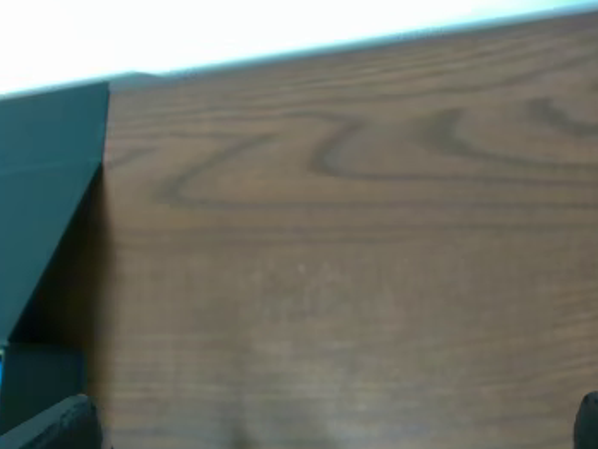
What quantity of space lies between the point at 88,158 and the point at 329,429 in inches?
12.55

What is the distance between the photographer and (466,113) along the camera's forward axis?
40.8 centimetres

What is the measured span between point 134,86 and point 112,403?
0.913 ft

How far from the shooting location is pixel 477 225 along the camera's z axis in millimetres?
387

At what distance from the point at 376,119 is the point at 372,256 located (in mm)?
108

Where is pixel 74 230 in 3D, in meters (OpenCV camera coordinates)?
(-0.197, 0.006, 0.501)

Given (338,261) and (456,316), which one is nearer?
(456,316)

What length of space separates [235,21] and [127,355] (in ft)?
0.917

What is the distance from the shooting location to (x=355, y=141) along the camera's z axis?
43.3cm

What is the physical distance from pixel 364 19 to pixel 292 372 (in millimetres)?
275

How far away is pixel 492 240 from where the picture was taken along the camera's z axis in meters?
0.380

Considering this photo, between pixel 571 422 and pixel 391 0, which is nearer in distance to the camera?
pixel 571 422

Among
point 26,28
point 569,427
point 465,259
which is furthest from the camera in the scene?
point 26,28

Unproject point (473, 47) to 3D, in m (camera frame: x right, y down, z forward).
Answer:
(0.134, -0.135, 0.420)

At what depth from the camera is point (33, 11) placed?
0.445m

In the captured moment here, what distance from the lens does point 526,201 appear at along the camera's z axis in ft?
1.244

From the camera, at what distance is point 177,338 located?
1.453ft

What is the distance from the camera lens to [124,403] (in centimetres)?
44.4

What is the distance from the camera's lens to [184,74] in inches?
19.83

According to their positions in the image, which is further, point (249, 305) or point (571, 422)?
point (249, 305)

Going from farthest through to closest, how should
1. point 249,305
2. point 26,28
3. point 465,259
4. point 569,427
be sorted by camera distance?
1. point 26,28
2. point 249,305
3. point 465,259
4. point 569,427

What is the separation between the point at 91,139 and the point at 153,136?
6.3 cm

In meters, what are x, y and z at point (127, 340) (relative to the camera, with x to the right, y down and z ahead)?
(-0.138, 0.094, 0.457)
